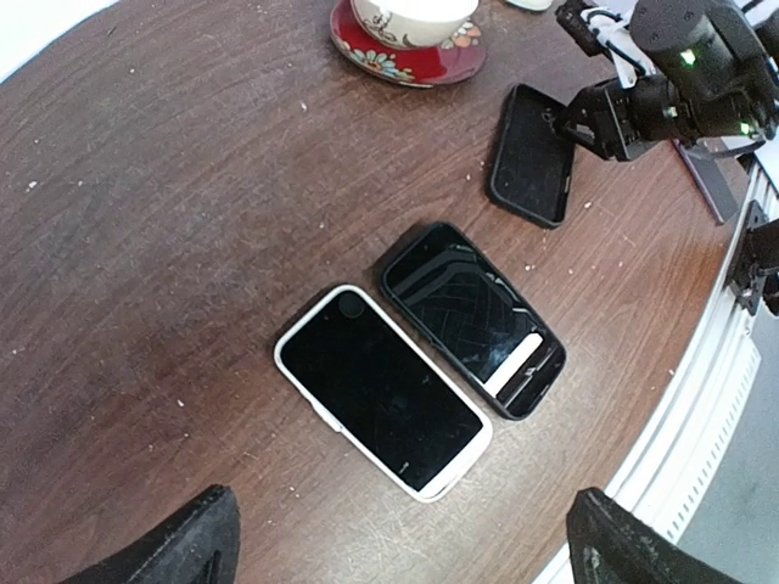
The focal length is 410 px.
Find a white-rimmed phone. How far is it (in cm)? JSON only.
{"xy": [363, 376], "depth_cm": 26.5}
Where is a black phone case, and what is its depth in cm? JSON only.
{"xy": [528, 185], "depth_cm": 33.9}
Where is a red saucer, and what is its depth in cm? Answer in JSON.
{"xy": [453, 61], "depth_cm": 34.9}
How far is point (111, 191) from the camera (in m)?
0.260
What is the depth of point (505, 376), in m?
0.288
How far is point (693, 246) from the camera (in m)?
0.386
